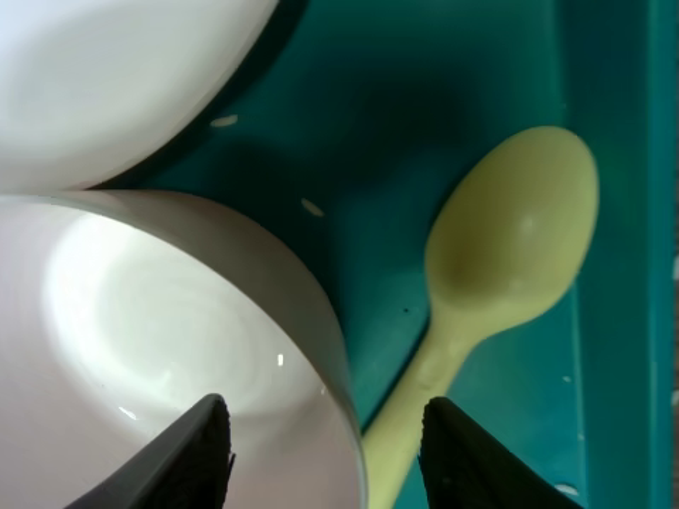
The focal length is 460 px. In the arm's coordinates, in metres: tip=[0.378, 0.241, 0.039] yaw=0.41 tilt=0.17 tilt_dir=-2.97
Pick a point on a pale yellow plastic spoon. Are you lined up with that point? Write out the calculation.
Pale yellow plastic spoon: at (514, 242)
Spot straight below the gripper: (345, 328)
Error right in the picture ≈ 0.039 m
Error up in the picture ≈ 0.031 m
Picture right, in the arm's axes = (cos(yaw), sin(yaw)) = (cos(0.41), sin(0.41)) = (0.917, 0.399)
Picture up, in the arm's axes = (-sin(yaw), cos(yaw)) = (-0.399, 0.917)
Move = error right × picture right + error up × picture up = 0.039 × (0.917, 0.399) + 0.031 × (-0.399, 0.917) = (0.023, 0.044) m
New position = tip + move = (0.378, 0.241) + (0.023, 0.044) = (0.401, 0.285) m
Distance to move = √(0.023² + 0.044²) = 0.050 m
Lined up (within 0.02 m)? 0.050 ≥ 0.02, so no
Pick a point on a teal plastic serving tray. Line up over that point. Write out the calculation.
Teal plastic serving tray: at (369, 168)
Spot straight below the gripper: (345, 328)
Error right in the picture ≈ 0.005 m
Error up in the picture ≈ 0.045 m
Picture right, in the arm's axes = (cos(yaw), sin(yaw)) = (cos(0.41), sin(0.41)) = (0.917, 0.399)
Picture up, in the arm's axes = (-sin(yaw), cos(yaw)) = (-0.399, 0.917)
Move = error right × picture right + error up × picture up = 0.005 × (0.917, 0.399) + 0.045 × (-0.399, 0.917) = (-0.013, 0.043) m
New position = tip + move = (0.378, 0.241) + (-0.013, 0.043) = (0.365, 0.284) m
Distance to move = √((-0.013)² + 0.043²) = 0.045 m
Lined up already (within 0.02 m)? 0.045 ≥ 0.02, so no
